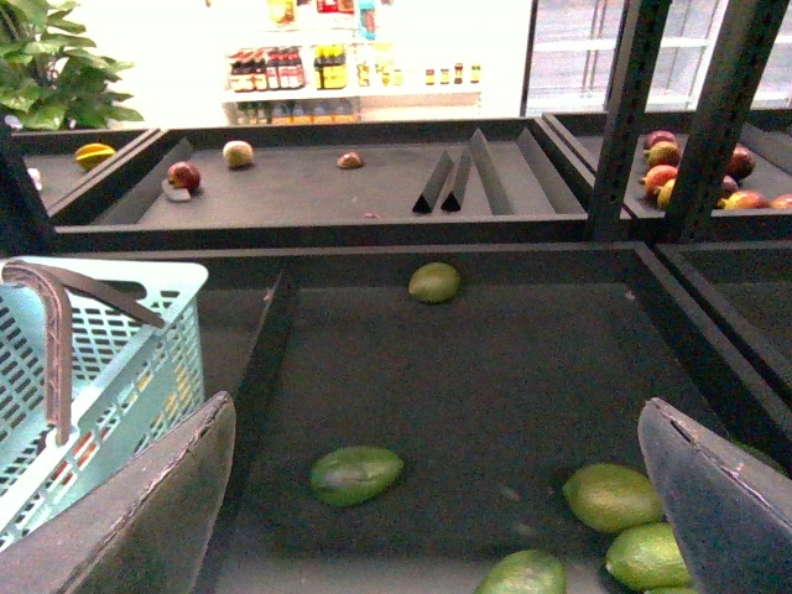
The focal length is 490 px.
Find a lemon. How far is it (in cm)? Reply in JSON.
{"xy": [611, 498], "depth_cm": 46.0}
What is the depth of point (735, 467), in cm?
7.6
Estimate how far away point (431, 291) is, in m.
0.824
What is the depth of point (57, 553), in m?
0.060
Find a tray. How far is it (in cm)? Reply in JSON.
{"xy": [647, 219], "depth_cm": 89.1}
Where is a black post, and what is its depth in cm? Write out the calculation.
Position in the image: (751, 24)
Edge pixels: (697, 111), (741, 125)
Size in the image = sqrt((741 - 697)^2 + (125 - 111)^2) = 46 px
Actual size ≈ 6.8 cm
Depth = focal length * actual size / size in the image = 490 * 6.8 / 46 = 72.4 cm
